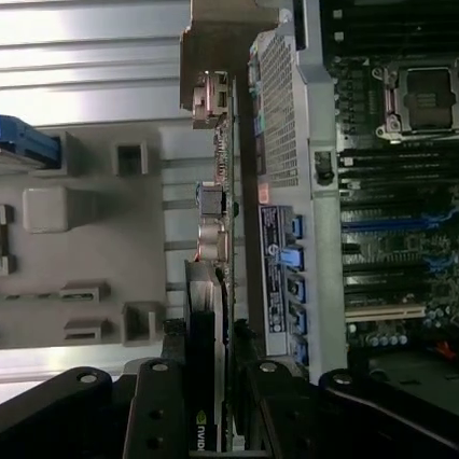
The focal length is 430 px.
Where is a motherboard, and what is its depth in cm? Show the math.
Location: (433, 95)
Edges: (427, 5), (430, 334)
Apparent size = sqrt((430 - 427)^2 + (334 - 5)^2) = 329 px
Real size ≈ 31.1 cm
Depth = focal length * real size / apparent size = 430 * 31.1 / 329 = 40.6 cm
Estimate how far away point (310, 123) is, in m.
0.246
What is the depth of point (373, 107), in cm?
39.8
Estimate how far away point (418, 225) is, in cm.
39.4
